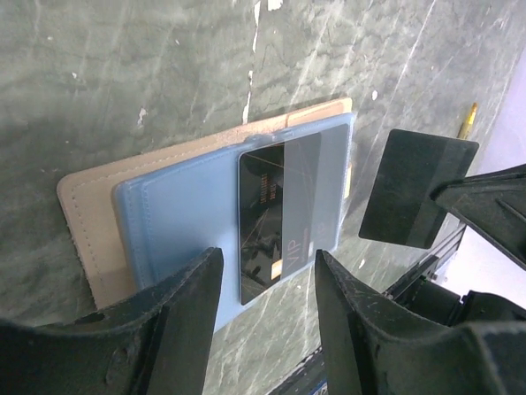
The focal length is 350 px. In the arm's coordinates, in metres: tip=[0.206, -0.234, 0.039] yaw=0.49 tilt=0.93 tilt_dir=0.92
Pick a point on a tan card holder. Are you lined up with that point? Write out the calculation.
Tan card holder: pixel (85, 190)
Going straight down, the gripper lands at: (242, 237)
Error right in the image ≈ -0.057 m
Error up in the image ≈ 0.044 m
Image right, in the arm's axes = (cos(yaw), sin(yaw)) = (cos(0.49), sin(0.49)) = (0.882, 0.471)
Image up, in the arm's axes = (-sin(yaw), cos(yaw)) = (-0.471, 0.882)
Move = error right × image right + error up × image up = -0.057 × (0.882, 0.471) + 0.044 × (-0.471, 0.882) = (-0.071, 0.012) m
Goal = tip + move = (0.206, -0.234) + (-0.071, 0.012) = (0.135, -0.222) m
Length of the move = √((-0.071)² + 0.012²) = 0.072 m
Lined up (within 0.02 m)? 0.072 ≥ 0.02, so no
